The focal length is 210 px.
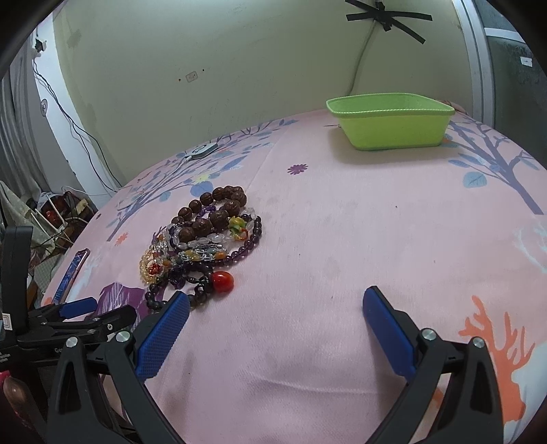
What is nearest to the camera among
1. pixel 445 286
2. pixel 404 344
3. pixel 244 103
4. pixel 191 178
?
pixel 404 344

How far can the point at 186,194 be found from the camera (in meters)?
0.311

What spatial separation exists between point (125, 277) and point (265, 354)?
200 millimetres

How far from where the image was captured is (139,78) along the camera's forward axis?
0.409 meters

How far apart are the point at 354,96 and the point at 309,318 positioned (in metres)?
0.376

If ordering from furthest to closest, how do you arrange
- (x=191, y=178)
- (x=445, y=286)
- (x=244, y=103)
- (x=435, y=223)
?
(x=244, y=103)
(x=191, y=178)
(x=435, y=223)
(x=445, y=286)

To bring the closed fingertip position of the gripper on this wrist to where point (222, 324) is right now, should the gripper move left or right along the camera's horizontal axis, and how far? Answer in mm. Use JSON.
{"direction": "left", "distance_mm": 36}

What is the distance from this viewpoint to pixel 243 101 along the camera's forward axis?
0.470 meters

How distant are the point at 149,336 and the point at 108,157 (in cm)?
91.8

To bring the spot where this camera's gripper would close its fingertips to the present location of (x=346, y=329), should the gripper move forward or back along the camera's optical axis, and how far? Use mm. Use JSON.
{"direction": "back", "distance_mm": 27}

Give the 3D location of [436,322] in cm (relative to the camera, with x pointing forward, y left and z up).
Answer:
(8.3, -8.9, -5.0)

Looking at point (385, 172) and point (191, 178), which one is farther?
point (191, 178)

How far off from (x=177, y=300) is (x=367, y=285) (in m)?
0.109

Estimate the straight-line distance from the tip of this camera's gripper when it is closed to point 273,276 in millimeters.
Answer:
17

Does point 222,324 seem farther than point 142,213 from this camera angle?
No

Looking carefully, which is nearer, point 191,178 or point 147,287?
point 147,287

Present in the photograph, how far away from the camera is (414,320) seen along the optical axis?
90 mm

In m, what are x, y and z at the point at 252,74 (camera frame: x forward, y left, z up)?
(0.411, 0.056, 0.392)

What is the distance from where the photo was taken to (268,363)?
0.101 m

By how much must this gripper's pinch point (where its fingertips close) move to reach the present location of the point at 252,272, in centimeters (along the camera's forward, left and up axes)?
(2.4, 1.7, 0.7)

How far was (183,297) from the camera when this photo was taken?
105 millimetres

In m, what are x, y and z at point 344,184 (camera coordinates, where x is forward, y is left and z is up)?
(0.197, -0.070, 0.048)

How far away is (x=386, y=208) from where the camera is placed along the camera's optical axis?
0.510ft

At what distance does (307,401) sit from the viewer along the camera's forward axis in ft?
0.259

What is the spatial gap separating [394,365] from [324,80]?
0.542 meters

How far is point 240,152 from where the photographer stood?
38.0cm

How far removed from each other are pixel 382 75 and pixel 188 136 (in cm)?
57.0
